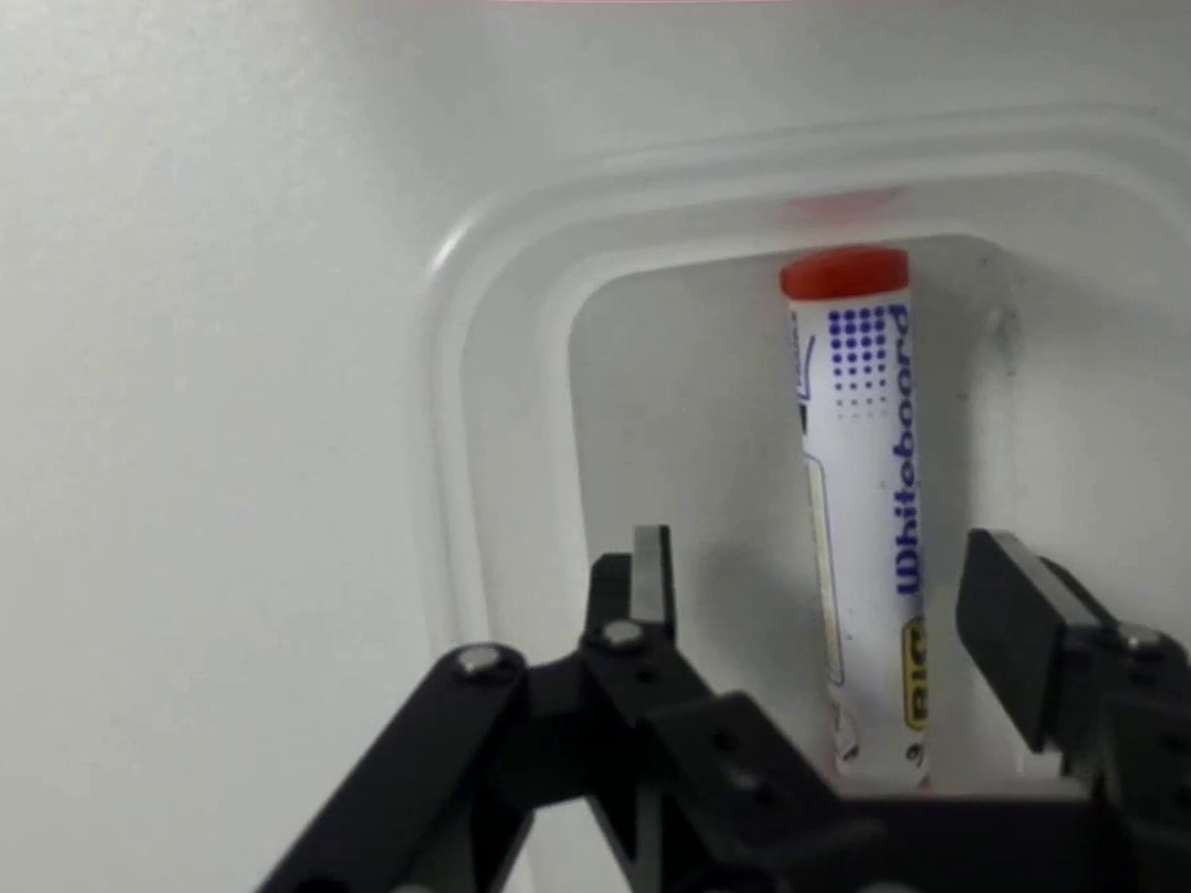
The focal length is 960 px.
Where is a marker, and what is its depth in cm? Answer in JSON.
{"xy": [866, 497], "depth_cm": 16.2}
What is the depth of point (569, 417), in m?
0.179
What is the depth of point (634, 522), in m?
0.184
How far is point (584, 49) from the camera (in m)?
0.162
